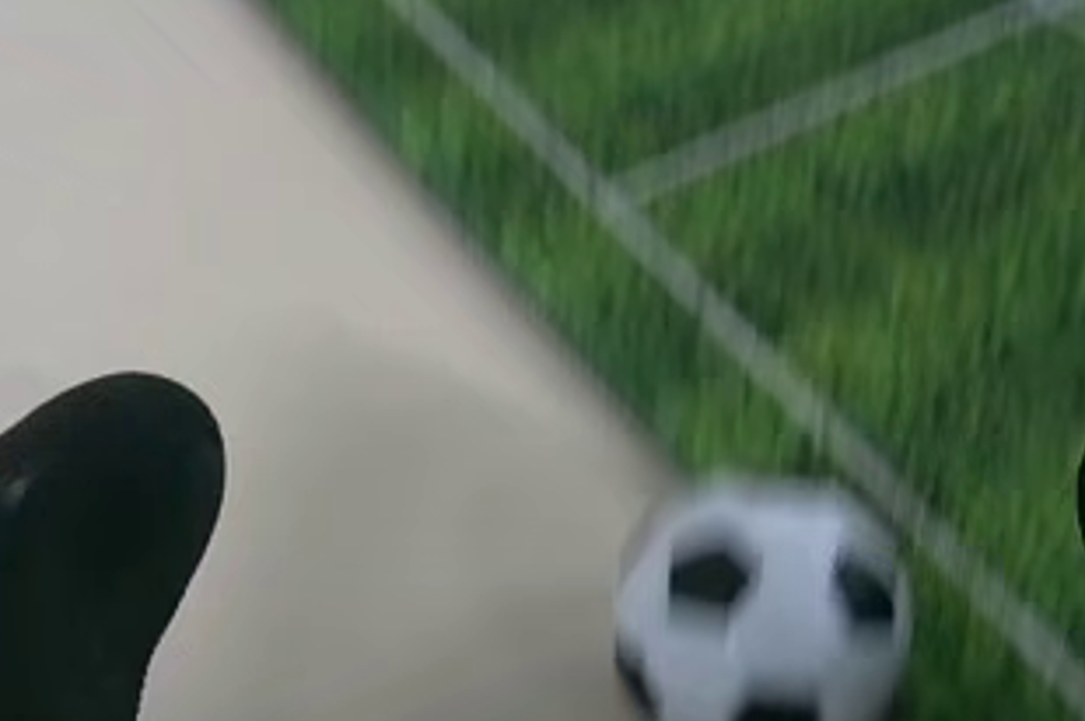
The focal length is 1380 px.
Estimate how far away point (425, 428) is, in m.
0.12
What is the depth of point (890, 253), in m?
0.14
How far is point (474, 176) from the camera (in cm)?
14.2
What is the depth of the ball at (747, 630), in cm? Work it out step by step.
True size ≈ 2.2 cm
Edges: (617, 630), (911, 630)
Size in the image = 911 − 617 = 294 px
Distance from the camera = focal length × true size / size in the image = 1380 × 2.2 / 294 = 10.3 cm
